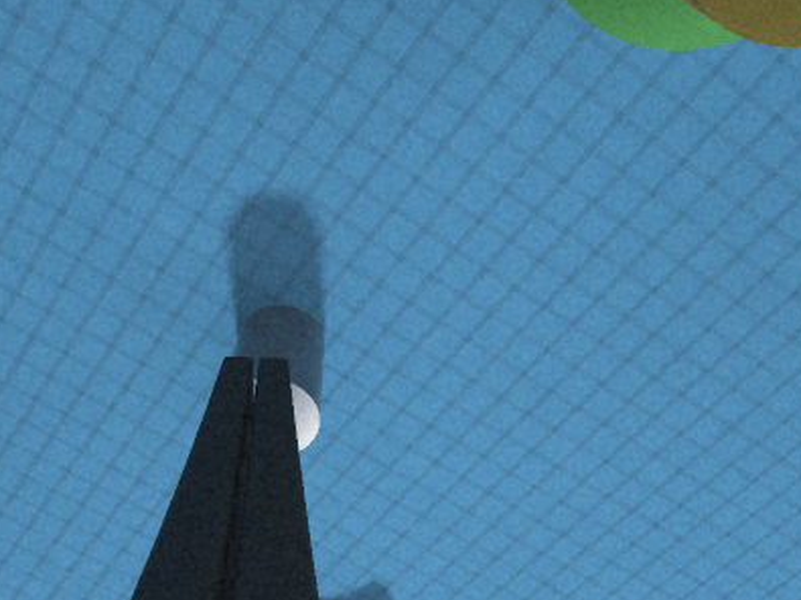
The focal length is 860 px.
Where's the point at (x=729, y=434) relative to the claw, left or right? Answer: right
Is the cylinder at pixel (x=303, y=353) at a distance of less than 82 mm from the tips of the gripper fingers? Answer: Yes
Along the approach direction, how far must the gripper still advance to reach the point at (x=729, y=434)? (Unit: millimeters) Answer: 69
